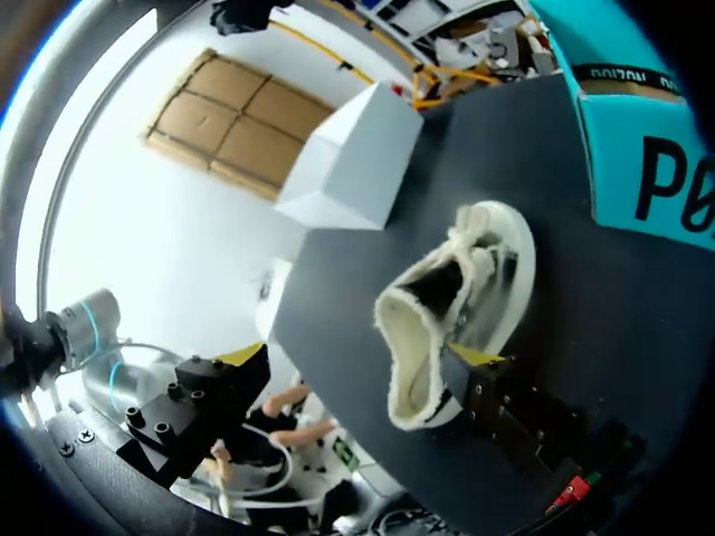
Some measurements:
Query: What distance is pixel (329, 302) from the camera at?
Result: Around 50.6 centimeters.
Query: What distance is the shoe at (453, 314) from the camera at?
Result: Around 16.0 centimeters.
Query: What distance is pixel (213, 336) from the camera at?
Result: Around 133.0 centimeters.
Query: What distance is pixel (429, 153) from the camera at?
Result: Around 40.5 centimeters.
Query: What distance is pixel (279, 175) from the camera at?
Result: Around 133.9 centimeters.
